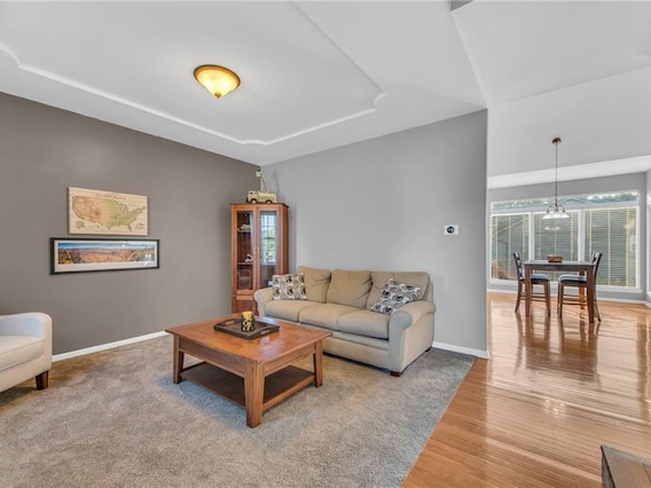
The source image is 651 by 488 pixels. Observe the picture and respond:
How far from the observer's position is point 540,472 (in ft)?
5.24

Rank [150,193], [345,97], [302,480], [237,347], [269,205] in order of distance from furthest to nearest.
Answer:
1. [269,205]
2. [150,193]
3. [345,97]
4. [237,347]
5. [302,480]

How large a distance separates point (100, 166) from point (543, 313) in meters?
6.75

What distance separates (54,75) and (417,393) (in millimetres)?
4022

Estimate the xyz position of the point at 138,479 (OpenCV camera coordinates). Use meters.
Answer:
(-0.95, 1.19, 1.52)

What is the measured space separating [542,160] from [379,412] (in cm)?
505

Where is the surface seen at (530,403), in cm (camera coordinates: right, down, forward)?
(150, 117, 226)

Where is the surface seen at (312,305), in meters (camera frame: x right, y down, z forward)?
(-0.16, 0.72, 3.60)

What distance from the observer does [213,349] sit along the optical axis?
7.38 ft

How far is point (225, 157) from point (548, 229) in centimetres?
695

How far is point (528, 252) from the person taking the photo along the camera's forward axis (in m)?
7.13

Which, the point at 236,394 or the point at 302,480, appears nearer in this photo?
the point at 302,480

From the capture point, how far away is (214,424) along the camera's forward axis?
1.99 meters

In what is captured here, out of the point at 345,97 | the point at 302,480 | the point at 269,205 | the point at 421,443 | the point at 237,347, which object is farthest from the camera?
the point at 269,205

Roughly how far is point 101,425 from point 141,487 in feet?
2.43

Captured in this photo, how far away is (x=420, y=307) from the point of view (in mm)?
2976

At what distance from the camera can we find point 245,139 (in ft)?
13.5

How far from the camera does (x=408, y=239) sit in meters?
3.66

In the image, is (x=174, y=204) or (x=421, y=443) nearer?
(x=421, y=443)

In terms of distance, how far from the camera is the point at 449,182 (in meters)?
3.39

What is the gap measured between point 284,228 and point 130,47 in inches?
111

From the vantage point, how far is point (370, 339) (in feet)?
9.40
